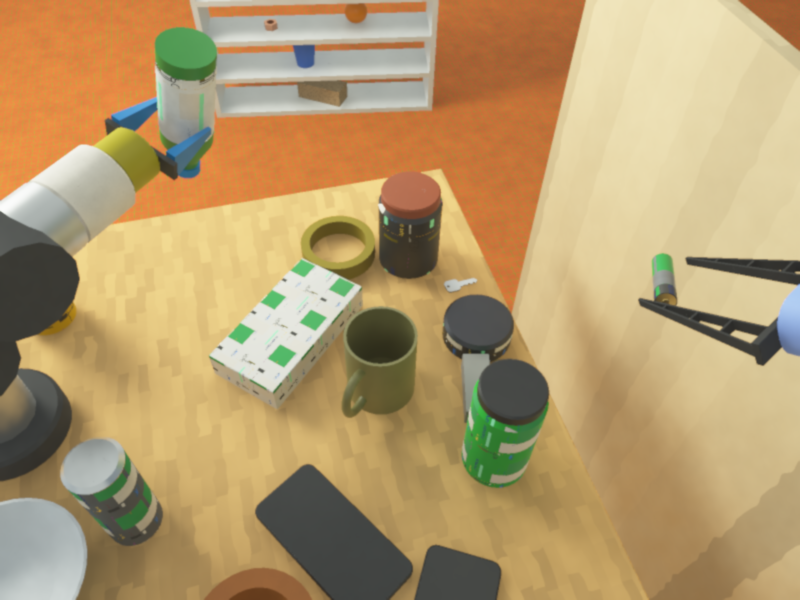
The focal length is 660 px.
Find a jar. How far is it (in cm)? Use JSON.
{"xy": [504, 422], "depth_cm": 59.2}
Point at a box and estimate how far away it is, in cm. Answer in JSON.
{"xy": [287, 332], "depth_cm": 77.3}
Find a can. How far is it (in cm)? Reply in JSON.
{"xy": [112, 490], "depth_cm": 56.4}
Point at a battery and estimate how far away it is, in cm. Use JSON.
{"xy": [664, 279], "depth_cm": 56.0}
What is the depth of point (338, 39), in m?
2.097
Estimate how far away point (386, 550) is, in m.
0.647
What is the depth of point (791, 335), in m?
0.448
